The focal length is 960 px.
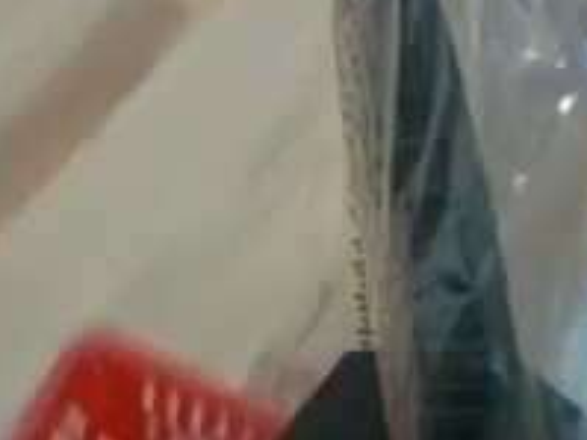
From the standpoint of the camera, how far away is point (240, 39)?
34.4 cm

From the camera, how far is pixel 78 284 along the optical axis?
305 mm

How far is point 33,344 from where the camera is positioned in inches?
11.70

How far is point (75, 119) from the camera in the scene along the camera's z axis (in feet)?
1.082

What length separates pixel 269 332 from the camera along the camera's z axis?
11.79 inches

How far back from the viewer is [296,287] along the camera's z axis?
30.6cm

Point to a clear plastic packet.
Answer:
[476,196]

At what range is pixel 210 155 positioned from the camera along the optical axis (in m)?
0.325

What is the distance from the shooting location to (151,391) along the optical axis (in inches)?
9.60
